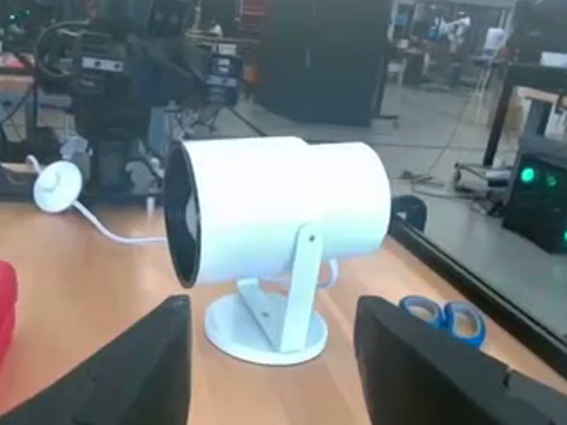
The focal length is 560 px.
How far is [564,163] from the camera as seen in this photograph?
3.02 meters

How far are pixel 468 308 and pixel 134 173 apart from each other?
44.8 centimetres

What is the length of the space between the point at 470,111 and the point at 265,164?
389.0cm

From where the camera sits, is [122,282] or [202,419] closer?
[202,419]

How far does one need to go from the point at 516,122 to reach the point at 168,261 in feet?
11.08

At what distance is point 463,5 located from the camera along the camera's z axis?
387.7cm

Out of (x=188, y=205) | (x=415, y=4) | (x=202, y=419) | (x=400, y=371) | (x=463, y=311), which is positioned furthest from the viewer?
(x=415, y=4)

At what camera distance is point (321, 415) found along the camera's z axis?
0.38 m

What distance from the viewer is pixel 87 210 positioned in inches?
26.86

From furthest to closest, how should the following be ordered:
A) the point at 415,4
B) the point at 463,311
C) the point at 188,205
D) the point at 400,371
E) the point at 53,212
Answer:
1. the point at 415,4
2. the point at 53,212
3. the point at 463,311
4. the point at 188,205
5. the point at 400,371

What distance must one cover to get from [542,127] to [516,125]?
9.85 inches

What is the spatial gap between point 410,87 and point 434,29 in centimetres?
39.7

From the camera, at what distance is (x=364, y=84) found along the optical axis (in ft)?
12.46

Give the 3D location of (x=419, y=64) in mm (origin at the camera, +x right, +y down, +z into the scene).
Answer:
(904, -1007, 3958)

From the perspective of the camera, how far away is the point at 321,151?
43.9 cm

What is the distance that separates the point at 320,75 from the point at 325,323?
339.3cm

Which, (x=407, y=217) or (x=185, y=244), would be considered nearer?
(x=185, y=244)

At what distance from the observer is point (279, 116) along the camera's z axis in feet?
12.22

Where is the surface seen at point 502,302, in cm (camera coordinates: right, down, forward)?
(20.1, 8.5, 53.5)

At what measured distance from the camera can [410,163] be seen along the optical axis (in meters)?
3.80

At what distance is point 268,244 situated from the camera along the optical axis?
0.40 m

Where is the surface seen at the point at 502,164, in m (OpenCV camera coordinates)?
(1.359, -0.293, 3.678)

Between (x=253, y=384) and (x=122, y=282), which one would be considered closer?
(x=253, y=384)
